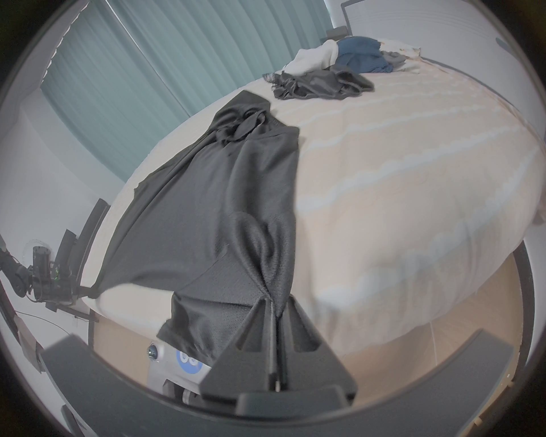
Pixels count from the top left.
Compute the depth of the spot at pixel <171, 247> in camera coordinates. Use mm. Maybe 156 millimeters.
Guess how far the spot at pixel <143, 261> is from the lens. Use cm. 16.1 centimeters.
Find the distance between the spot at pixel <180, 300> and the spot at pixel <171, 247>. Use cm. About 7.3 centimeters apart.
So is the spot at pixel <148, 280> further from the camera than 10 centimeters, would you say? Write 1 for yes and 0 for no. 1
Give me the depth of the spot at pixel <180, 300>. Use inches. Estimated at 4.3 inches.
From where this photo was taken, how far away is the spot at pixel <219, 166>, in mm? The camera is 200 millimeters from the spot at pixel <219, 166>.
